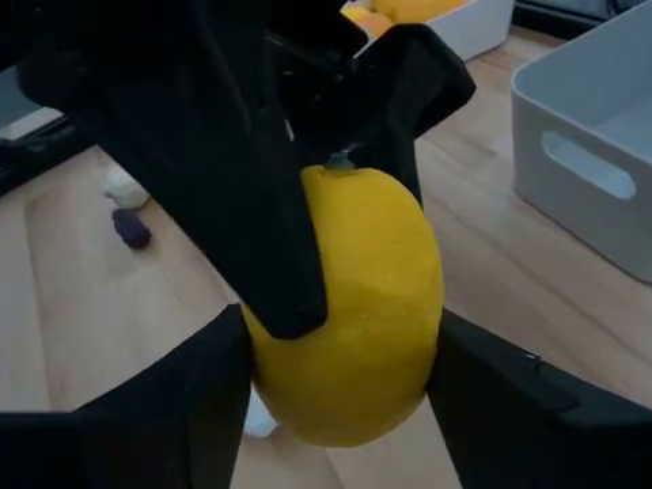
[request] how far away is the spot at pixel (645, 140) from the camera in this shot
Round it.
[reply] Judging by eye, the spot at pixel (645, 140) is 13 inches from the camera.
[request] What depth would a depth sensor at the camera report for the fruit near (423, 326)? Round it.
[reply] The fruit near (423, 326) lies at roughly 4 inches from the camera.
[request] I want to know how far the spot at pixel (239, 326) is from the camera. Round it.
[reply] From where the picture was taken, the spot at pixel (239, 326) is about 4 inches away.
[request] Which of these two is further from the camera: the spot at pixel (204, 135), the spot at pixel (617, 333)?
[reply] Comparing the spot at pixel (204, 135) with the spot at pixel (617, 333), the object at greater depth is the spot at pixel (617, 333).
